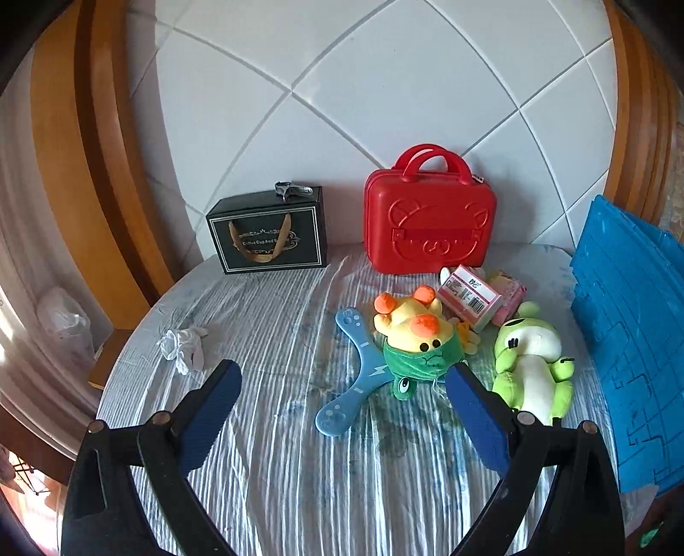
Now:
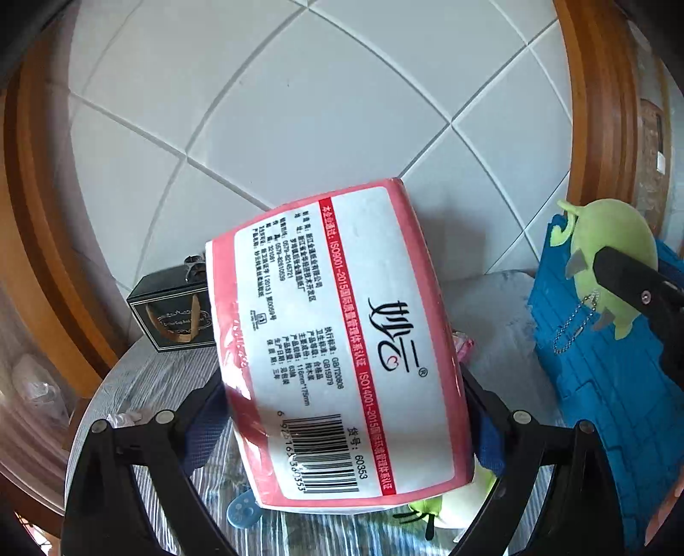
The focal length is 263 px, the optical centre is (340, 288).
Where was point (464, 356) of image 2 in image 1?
[519, 297]
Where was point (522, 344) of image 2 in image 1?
[560, 301]
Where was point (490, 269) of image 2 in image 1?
[534, 240]
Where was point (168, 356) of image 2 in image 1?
[237, 278]
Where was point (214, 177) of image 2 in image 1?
[317, 114]
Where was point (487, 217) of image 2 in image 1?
[538, 193]
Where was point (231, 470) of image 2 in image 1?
[317, 379]
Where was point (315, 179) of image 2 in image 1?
[404, 134]
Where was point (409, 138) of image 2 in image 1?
[486, 115]
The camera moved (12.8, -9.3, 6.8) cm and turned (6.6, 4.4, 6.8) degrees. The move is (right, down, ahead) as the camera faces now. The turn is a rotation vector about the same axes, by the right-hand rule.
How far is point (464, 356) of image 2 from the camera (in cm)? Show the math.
Match in image 1: (519, 297)
Lens distortion: too large to triangulate
Depth by eye ~ 43.5 cm
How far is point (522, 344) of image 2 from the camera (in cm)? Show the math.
Match in image 1: (560, 301)
Lens distortion: too large to triangulate
Depth by eye ~ 47.0 cm
